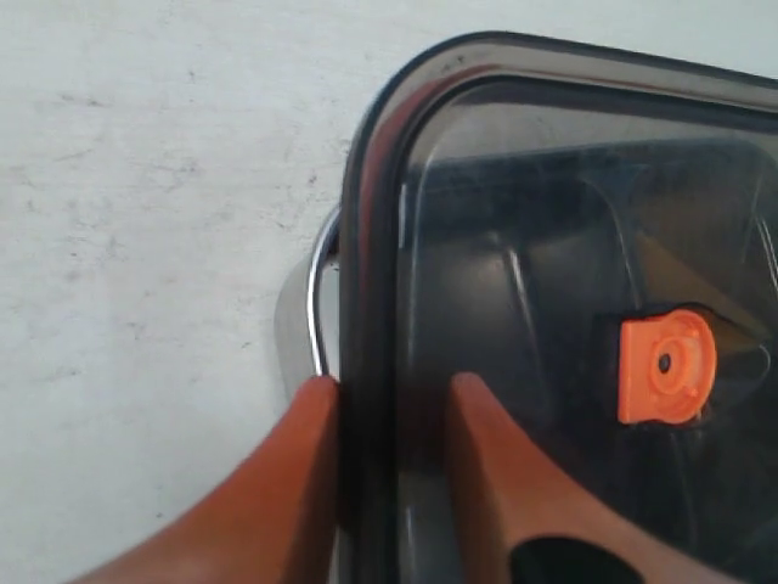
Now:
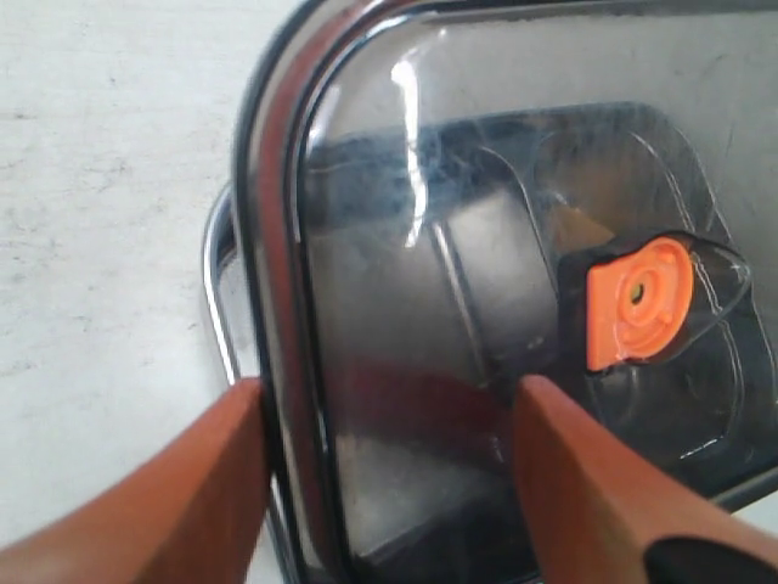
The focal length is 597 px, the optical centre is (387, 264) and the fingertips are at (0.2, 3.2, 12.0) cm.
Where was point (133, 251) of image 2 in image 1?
[194, 258]
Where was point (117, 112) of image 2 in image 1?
[192, 108]
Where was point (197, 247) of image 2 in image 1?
[260, 260]
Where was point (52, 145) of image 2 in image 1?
[123, 137]
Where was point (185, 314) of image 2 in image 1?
[240, 330]
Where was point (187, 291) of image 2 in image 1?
[245, 306]
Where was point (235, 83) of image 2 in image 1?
[315, 90]
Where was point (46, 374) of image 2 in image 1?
[90, 382]
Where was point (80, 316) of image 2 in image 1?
[133, 323]
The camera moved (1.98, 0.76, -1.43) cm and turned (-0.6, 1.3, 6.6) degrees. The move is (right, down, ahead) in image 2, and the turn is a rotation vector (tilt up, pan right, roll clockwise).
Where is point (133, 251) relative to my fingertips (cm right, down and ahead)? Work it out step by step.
Same point in image 1: (194, 258)
Lens distortion: small
Without the rotation = (194, 258) rotated by (0.6, -1.3, -6.6) degrees = (179, 275)
Shift in x = 179 - 133 = 46 px
Pixels from centre = 179 - 387 = -208 px
Depth = (focal length * move right - pixels from centre * move ahead) / shift = (597 * 1.98 - (-208) * (-1.43)) / 46 = (1182.06 - 297.44) / 46 = 884.62 / 46 = 19.2 cm
Right of the camera = (x - centre x) * depth / focal length = (133 - 387) * 19.2 / 597 = -8.2 cm
Down from the camera = (y - centre y) * depth / focal length = (251 - 264) * 19.2 / 597 = -0.4 cm
Offset = (right, down, depth) - fingertips = (-8.2, -0.4, 19.2) - (0.2, 3.2, 12.0) = (-8.4, -3.6, 7.2) cm
Between the fingers? no
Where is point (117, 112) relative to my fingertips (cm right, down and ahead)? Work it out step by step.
Same point in image 1: (192, 108)
Lens distortion: small
Without the rotation = (192, 108) rotated by (0.6, -1.3, -6.6) degrees = (159, 125)
Shift in x = 159 - 117 = 42 px
Pixels from centre = 159 - 387 = -228 px
Depth = (focal length * move right - pixels from centre * move ahead) / shift = (597 * 1.98 - (-228) * (-1.43)) / 42 = (1182.06 - 326.04) / 42 = 856.02 / 42 = 20.4 cm
Right of the camera = (x - centre x) * depth / focal length = (117 - 387) * 20.4 / 597 = -9.2 cm
Down from the camera = (y - centre y) * depth / focal length = (112 - 264) * 20.4 / 597 = -5.2 cm
Offset = (right, down, depth) - fingertips = (-9.2, -5.2, 20.4) - (0.2, 3.2, 12.0) = (-9.4, -8.4, 8.4) cm
Between the fingers? no
